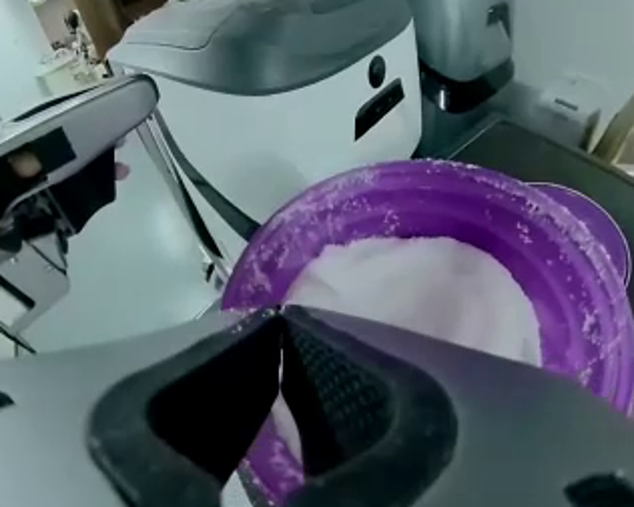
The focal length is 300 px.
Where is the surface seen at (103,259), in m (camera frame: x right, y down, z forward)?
(-1.167, 0.094, 1.478)

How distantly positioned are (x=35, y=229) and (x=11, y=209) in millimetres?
29

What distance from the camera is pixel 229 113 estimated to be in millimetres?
356

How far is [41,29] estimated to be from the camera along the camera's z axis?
2403mm

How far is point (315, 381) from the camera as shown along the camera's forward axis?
0.340 ft

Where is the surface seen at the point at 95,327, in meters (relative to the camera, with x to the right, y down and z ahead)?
(-1.029, 0.414, 1.273)

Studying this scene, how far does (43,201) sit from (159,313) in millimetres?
1266

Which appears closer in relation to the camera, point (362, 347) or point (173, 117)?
point (362, 347)

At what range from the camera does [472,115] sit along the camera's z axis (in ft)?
2.795

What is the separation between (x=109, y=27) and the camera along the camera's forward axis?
0.855 m

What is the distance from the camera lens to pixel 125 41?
42.1 cm

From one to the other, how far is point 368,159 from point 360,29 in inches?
8.78

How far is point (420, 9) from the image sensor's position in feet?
2.097

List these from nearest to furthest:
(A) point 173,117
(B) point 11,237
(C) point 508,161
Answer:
(B) point 11,237 → (C) point 508,161 → (A) point 173,117

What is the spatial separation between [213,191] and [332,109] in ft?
0.898

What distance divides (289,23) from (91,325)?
5.193 ft

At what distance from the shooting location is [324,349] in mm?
96

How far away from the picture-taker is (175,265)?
1.393m

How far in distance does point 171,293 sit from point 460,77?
1410 millimetres

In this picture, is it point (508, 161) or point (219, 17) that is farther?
point (508, 161)

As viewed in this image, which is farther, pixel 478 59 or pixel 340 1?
pixel 478 59

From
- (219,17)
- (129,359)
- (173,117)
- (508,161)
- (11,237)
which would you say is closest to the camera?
(129,359)

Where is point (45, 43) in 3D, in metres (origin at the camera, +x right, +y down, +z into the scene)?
(-3.862, -2.689, 2.550)
